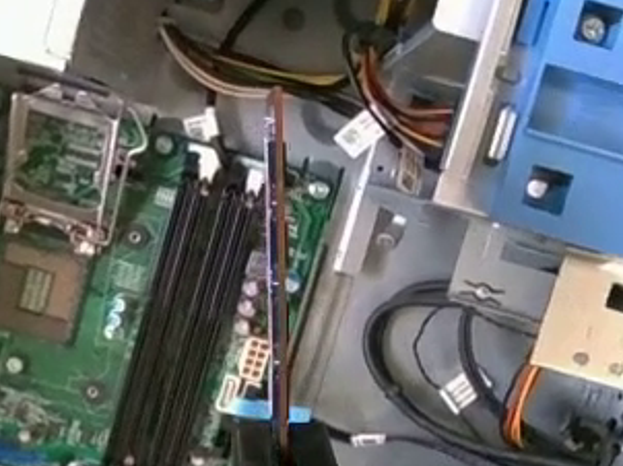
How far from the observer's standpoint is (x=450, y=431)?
372 mm

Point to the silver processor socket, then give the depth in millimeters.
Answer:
(60, 289), 363 millimeters

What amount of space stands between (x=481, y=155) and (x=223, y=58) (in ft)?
0.548

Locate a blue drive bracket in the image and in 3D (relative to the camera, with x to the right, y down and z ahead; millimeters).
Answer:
(615,73), at (76, -40, 213)

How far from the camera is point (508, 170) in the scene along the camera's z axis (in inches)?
8.42

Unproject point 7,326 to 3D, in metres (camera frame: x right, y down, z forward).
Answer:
(-0.140, 0.043, 0.364)

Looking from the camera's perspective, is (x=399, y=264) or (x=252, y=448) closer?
(x=252, y=448)

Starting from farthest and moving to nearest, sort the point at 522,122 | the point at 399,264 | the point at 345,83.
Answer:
the point at 399,264, the point at 345,83, the point at 522,122

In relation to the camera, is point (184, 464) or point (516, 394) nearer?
point (516, 394)

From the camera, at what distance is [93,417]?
372 mm

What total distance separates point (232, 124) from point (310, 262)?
0.072 meters

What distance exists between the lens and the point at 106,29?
249 millimetres

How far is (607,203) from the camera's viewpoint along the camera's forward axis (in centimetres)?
21.6

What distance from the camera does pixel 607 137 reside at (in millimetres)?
221

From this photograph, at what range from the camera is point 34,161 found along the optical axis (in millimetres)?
358

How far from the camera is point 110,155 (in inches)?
13.31

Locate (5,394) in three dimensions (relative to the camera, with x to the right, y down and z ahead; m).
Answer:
(-0.143, 0.076, 0.368)

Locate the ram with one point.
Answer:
[275, 258]

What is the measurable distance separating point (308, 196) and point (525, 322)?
106mm

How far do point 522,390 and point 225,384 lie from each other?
12.6 cm
